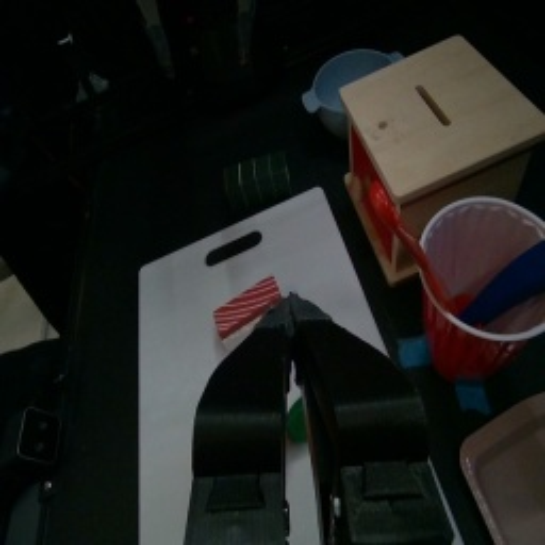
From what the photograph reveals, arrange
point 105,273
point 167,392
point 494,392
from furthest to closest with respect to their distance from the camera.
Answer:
point 105,273 → point 167,392 → point 494,392

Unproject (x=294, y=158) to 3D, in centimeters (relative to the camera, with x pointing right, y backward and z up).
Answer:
(3.7, -55.0, 14.2)

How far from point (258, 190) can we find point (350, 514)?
449 mm

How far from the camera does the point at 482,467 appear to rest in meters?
0.286

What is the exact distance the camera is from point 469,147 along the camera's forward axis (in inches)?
12.36

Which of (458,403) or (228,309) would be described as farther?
(228,309)

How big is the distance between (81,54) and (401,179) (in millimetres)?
730

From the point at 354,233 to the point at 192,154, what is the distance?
338 millimetres

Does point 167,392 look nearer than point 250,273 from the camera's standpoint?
Yes

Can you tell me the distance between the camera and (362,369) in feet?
0.277

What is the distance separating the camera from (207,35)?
0.634 m

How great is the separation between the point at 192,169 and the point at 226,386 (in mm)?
558

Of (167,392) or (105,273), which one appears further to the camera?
(105,273)

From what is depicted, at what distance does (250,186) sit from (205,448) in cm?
44.1

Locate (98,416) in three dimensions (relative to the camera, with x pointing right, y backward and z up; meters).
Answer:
(-0.207, -0.396, -0.128)

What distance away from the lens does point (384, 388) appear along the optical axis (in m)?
0.077

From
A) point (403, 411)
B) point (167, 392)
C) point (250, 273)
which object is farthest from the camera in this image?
point (250, 273)

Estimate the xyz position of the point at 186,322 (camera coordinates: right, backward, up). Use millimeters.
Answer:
(-111, -433, -47)

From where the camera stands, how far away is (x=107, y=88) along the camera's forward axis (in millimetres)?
759

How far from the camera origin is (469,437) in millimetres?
292

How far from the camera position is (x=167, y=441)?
36.0 centimetres

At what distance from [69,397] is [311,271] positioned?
1.084 feet

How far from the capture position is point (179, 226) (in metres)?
0.530
